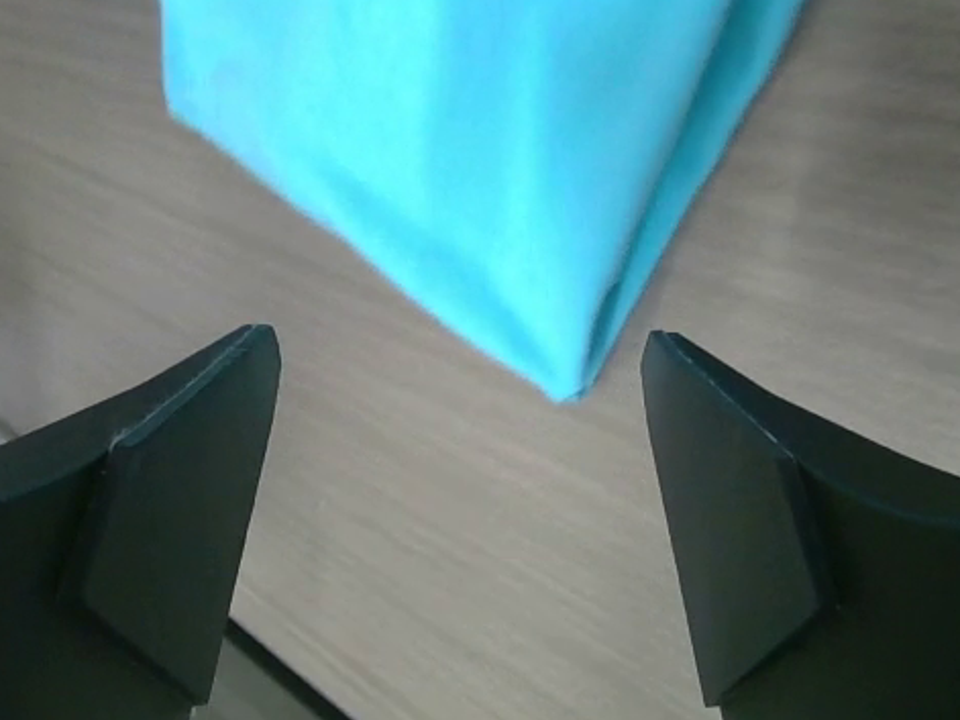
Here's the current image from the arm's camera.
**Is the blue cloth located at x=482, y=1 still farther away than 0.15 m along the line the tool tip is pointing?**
No

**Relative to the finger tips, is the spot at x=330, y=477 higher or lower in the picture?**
Lower

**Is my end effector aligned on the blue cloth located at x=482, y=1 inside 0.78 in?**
Yes

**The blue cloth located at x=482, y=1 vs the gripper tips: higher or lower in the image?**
Higher

